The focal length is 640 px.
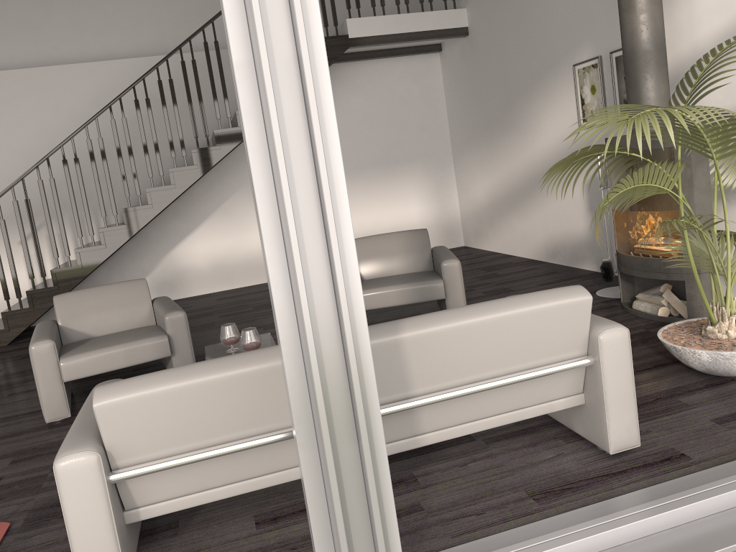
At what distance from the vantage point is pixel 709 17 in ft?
14.0

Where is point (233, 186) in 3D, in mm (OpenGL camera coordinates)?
(-1722, 828, -8138)

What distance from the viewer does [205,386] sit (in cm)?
207

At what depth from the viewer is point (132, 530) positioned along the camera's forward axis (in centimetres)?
228

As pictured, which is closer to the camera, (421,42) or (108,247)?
(108,247)

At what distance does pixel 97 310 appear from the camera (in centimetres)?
455

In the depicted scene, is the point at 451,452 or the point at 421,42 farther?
the point at 421,42

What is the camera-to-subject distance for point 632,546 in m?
1.94

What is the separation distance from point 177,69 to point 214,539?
21.8ft

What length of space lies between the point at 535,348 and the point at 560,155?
4251 mm

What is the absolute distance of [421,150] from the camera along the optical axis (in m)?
8.74

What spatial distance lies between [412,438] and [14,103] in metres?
7.02

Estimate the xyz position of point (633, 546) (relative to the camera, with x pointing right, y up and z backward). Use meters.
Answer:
(0.81, -0.90, -1.94)

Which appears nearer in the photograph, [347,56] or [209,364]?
[209,364]

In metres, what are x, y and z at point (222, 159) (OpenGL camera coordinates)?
(-1.85, 1.16, -8.08)

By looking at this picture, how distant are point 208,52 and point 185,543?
5753 millimetres

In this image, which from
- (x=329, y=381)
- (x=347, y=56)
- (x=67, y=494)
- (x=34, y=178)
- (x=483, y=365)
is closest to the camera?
(x=329, y=381)

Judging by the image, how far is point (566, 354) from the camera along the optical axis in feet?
8.15

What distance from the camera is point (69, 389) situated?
4275 millimetres

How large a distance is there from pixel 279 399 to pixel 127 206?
250 inches

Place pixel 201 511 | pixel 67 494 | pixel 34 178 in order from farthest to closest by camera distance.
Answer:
pixel 34 178, pixel 201 511, pixel 67 494

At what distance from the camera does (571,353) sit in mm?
2487

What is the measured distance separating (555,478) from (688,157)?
236 centimetres
